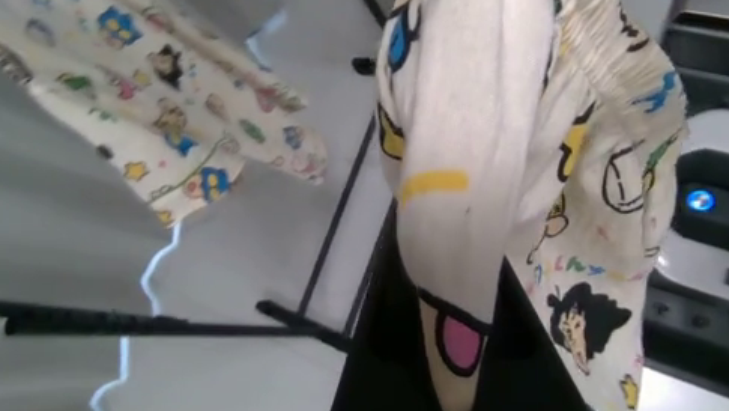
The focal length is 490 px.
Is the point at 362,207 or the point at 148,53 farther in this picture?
the point at 362,207

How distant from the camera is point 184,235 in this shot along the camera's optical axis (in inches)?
58.09

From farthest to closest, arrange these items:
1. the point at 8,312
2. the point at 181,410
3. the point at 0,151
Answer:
the point at 181,410, the point at 0,151, the point at 8,312

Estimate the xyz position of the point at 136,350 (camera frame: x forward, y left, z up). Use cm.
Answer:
(143.7, 66.1, -42.1)

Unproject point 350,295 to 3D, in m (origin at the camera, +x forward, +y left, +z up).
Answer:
(1.216, 0.030, -0.226)

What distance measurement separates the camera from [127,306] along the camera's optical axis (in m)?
1.435

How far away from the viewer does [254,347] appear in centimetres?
128.9

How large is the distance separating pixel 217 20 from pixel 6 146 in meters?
0.626

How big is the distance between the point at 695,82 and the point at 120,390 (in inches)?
61.14

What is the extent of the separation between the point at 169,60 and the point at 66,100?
0.707ft

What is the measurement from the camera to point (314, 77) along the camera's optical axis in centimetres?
143.6

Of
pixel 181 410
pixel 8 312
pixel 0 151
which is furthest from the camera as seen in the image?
pixel 181 410

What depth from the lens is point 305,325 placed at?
47.75 inches

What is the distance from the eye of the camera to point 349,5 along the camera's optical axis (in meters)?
1.456

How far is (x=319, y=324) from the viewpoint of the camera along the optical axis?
4.004 ft

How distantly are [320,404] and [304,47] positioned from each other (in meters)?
1.005

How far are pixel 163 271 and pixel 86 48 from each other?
1074mm

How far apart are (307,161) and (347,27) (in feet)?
2.386

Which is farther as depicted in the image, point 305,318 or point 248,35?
point 248,35

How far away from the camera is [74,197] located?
4.053 ft

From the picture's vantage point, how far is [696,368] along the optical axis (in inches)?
12.31

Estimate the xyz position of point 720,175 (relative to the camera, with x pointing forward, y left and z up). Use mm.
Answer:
(357, -274, 23)

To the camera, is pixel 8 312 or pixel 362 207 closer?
pixel 8 312
